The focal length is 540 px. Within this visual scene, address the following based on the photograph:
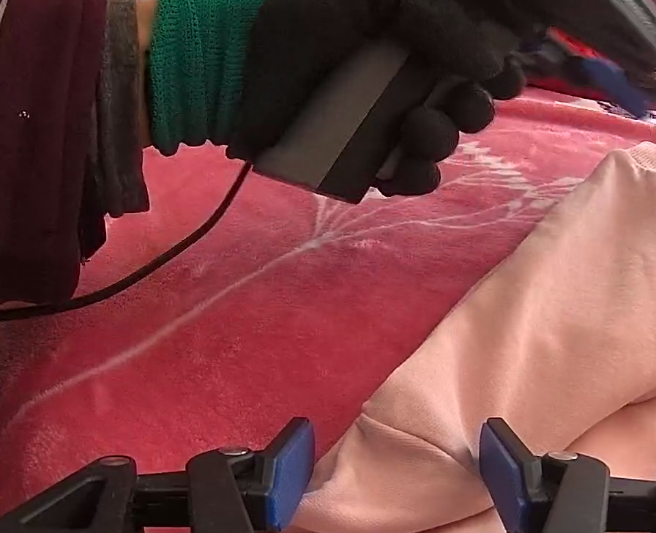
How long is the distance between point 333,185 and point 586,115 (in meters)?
0.340

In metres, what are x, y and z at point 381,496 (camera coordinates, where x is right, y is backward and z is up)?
(0.013, -0.135, -0.061)

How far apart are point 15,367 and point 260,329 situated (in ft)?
0.343

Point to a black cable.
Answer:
(181, 248)

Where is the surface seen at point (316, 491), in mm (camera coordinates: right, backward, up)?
(-4, -135, -59)

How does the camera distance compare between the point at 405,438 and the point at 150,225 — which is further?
the point at 150,225

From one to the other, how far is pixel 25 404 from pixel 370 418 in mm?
129

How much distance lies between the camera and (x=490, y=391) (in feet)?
0.513

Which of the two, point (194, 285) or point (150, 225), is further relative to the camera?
point (150, 225)

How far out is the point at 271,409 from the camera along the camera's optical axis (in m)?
0.176

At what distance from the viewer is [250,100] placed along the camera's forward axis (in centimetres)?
18.7

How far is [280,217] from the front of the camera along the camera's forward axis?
29.1 cm

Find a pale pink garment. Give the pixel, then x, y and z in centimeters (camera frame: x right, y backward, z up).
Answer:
(623, 321), at (11.1, -18.4, -2.0)

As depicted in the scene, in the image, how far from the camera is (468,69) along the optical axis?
0.181 metres

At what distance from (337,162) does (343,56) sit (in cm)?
3.9

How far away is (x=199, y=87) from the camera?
18.1 cm

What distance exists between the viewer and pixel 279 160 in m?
0.200

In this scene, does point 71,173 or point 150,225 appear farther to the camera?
point 150,225

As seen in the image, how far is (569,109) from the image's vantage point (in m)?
0.438

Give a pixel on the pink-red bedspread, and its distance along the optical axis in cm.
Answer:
(258, 261), 25.4 cm
